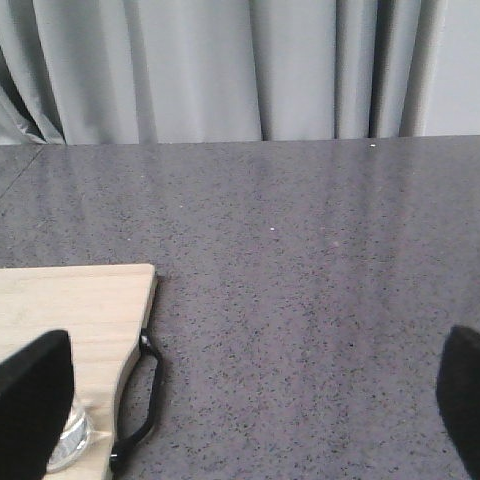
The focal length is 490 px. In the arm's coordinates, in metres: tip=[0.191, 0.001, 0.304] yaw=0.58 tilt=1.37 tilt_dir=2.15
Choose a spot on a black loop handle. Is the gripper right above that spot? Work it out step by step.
Black loop handle: pixel (124, 447)
Where the gripper would land: below the image
Error right in the image ≈ -0.086 m
Error up in the image ≈ 0.106 m
Image right, in the arm's axes = (cos(yaw), sin(yaw)) = (cos(0.58), sin(0.58)) = (0.836, 0.548)
Image up, in the arm's axes = (-sin(yaw), cos(yaw)) = (-0.548, 0.836)
Move = error right × image right + error up × image up = -0.086 × (0.836, 0.548) + 0.106 × (-0.548, 0.836) = (-0.130, 0.041) m
Target = tip + move = (0.191, 0.001) + (-0.130, 0.041) = (0.061, 0.042) m
Length of the move = √((-0.130)² + 0.041²) = 0.136 m
Lined up (within 0.02 m)? 0.136 ≥ 0.02, so no
